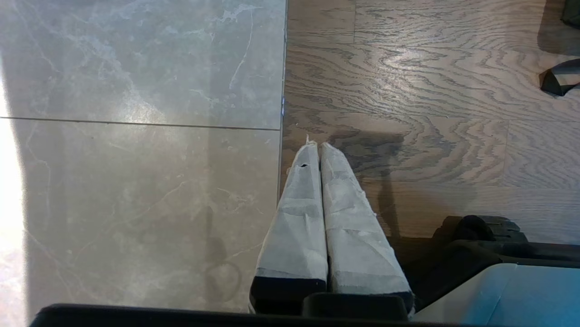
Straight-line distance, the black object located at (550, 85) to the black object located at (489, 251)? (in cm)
36.6

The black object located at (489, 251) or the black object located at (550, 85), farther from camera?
black object located at (550, 85)

